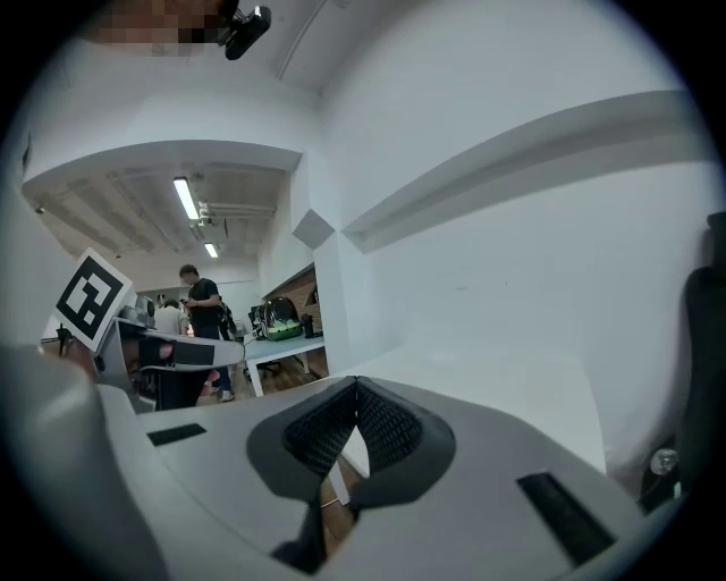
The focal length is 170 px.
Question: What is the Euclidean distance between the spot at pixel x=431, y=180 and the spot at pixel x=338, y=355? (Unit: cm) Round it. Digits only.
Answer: 112

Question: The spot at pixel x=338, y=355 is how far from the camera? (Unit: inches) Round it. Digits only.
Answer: 44

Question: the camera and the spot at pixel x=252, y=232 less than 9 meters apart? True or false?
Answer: true

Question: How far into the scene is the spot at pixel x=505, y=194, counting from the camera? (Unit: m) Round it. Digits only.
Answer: 0.46

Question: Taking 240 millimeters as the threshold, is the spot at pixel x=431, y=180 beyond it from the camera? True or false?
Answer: true

